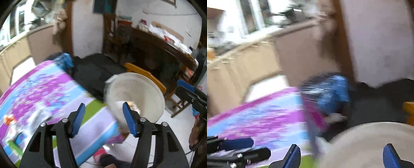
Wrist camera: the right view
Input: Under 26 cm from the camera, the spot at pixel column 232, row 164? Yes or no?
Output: Yes
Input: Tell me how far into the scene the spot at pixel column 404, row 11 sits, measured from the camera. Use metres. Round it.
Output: About 1.09 m
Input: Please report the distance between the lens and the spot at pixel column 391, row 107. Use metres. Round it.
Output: About 0.86 m
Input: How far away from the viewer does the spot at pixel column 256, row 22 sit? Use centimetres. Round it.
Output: About 305 cm
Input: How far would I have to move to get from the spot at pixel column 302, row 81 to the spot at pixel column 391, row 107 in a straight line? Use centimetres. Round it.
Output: About 85 cm
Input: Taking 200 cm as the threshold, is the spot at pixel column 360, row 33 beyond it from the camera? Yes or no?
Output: No
